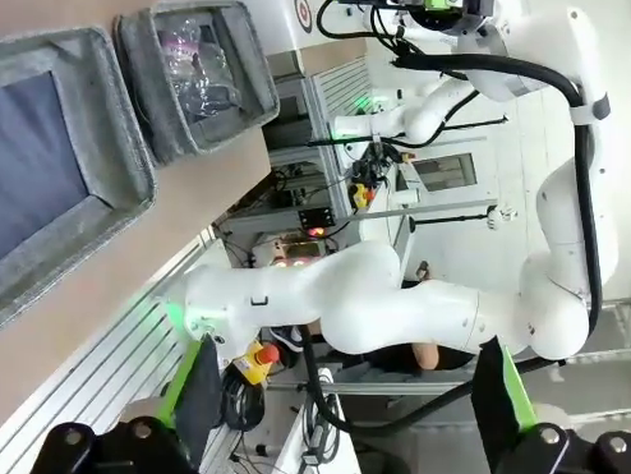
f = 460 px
**Question:** Estimate the distance between the camera and the surface at <465, 450>.
[a] 364.7cm
[b] 237.6cm
[c] 154.8cm
**Answer:** b

**Question:** Estimate the distance between the camera and the surface at <179, 422>.
[a] 10.3cm
[b] 45.5cm
[c] 21.7cm
**Answer:** a

**Question:** Estimate the distance between the camera and the surface at <267, 427>.
[a] 154.8cm
[b] 69.0cm
[c] 231.7cm
[d] 103.4cm
**Answer:** d

**Question:** Estimate the distance between the camera and the surface at <487, 162>.
[a] 26.8cm
[b] 262.1cm
[c] 57.3cm
[d] 122.5cm
**Answer:** b

**Question:** Estimate the distance between the camera and the surface at <486, 323>.
[a] 50.5cm
[b] 72.1cm
**Answer:** b

**Question:** Estimate the distance between the camera and the surface at <505, 138>.
[a] 252.6cm
[b] 119.2cm
**Answer:** a

**Question:** Tell me the distance between the surface at <487, 162> and the surface at <486, 323>.
[a] 131.7cm
[b] 212.3cm
[c] 342.2cm
[d] 551.5cm
**Answer:** b

**Question:** what is distance of the surface at <70, 415> to the camera
[a] 59.3cm
[b] 298.6cm
[c] 101.7cm
[d] 174.2cm
**Answer:** a

